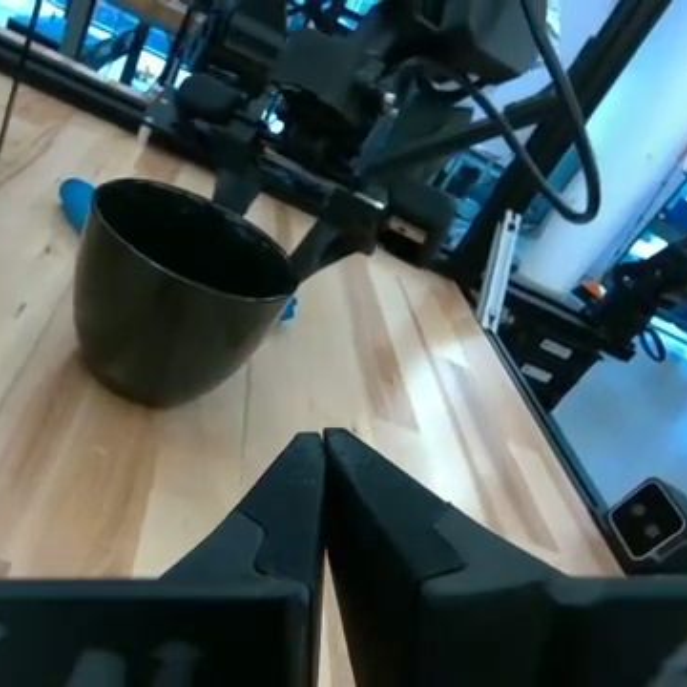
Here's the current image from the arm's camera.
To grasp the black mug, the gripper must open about 9.9cm.
